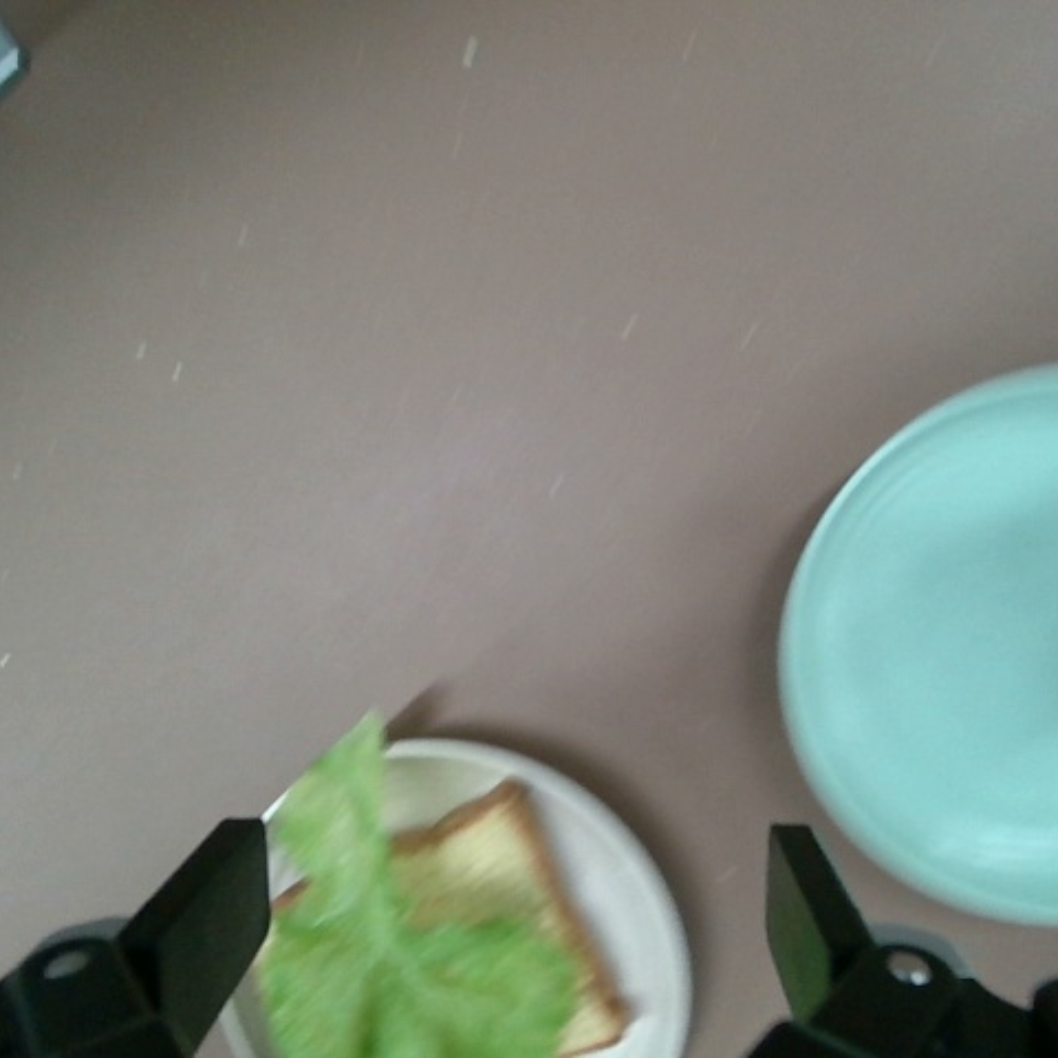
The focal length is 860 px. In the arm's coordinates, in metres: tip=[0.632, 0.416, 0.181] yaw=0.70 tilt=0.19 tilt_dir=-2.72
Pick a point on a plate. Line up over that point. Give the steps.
Plate: at (633, 884)
Going straight down, the gripper lands at: (634, 647)
Gap right in the image ≈ 0.000 m
Gap up in the image ≈ -0.096 m
Image right, in the arm's axes = (cos(yaw), sin(yaw)) = (cos(0.70), sin(0.70)) = (0.765, 0.644)
Image up, in the arm's axes = (-sin(yaw), cos(yaw)) = (-0.644, 0.765)
Move = gap right * image right + gap up * image up = 0.000 * (0.765, 0.644) + (-0.096) * (-0.644, 0.765) = (0.062, -0.073) m
New position = tip + move = (0.632, 0.416) + (0.062, -0.073) = (0.694, 0.343) m
Distance to move = sqrt(0.062^2 + (-0.073)^2) = 0.096 m
Lined up to begin with (within 0.02 m)? 0.096 >= 0.02, so no
